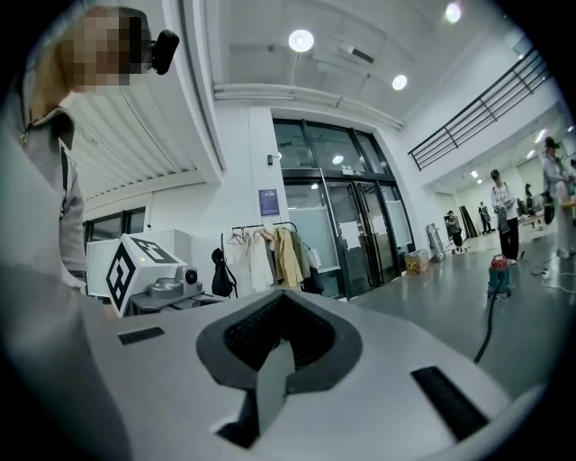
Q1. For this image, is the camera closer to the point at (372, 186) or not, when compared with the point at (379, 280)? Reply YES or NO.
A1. NO

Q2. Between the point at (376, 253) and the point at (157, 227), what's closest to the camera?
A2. point at (157, 227)

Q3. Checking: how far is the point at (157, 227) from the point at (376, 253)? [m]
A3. 4.26

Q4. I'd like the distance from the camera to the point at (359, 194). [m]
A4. 2.95

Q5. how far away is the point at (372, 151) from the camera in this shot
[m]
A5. 3.72

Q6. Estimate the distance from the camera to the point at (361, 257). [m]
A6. 2.65

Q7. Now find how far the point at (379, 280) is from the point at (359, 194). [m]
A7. 2.04

